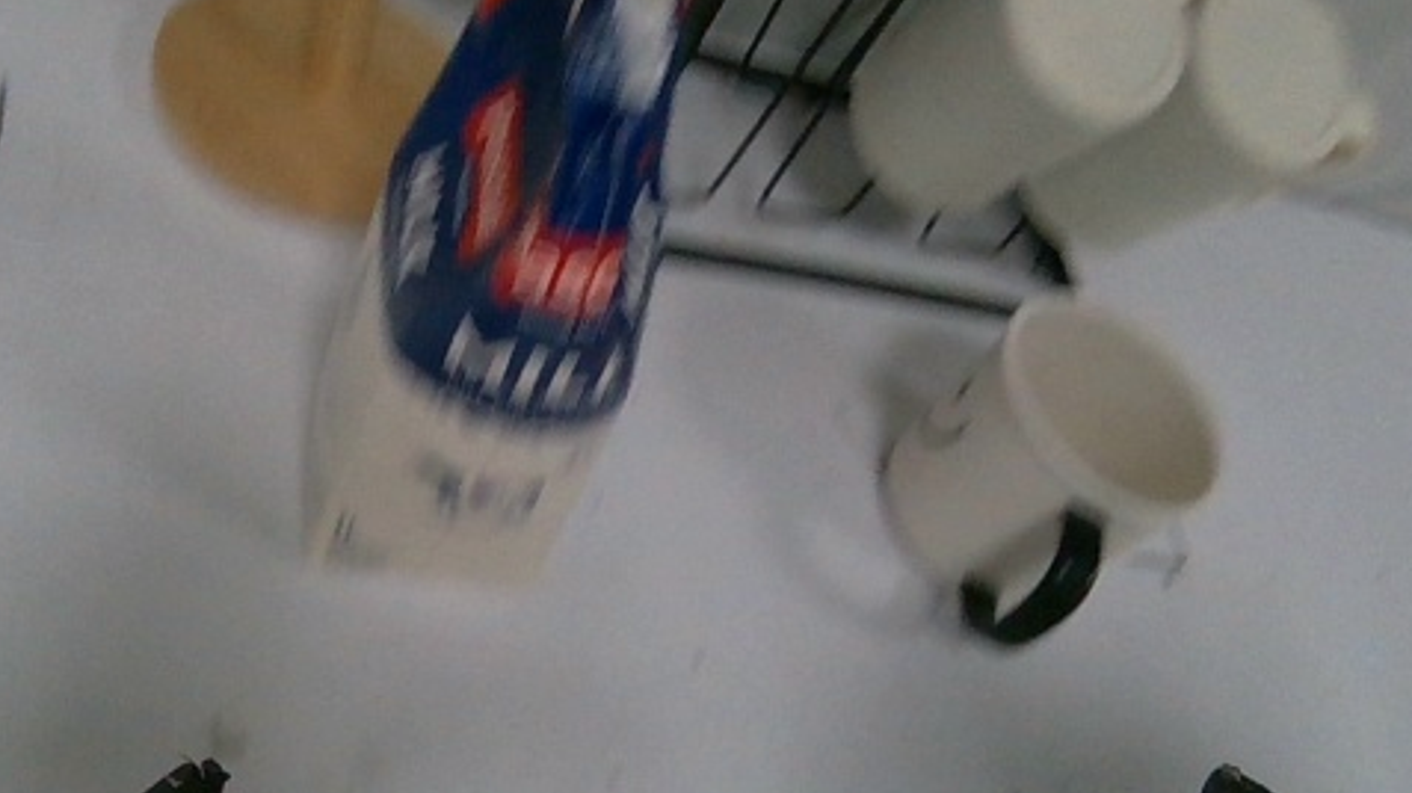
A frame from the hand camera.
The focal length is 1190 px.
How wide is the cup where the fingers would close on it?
7.8 cm

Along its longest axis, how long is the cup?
11.9 cm

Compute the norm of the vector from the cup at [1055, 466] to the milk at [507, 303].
21.8 cm

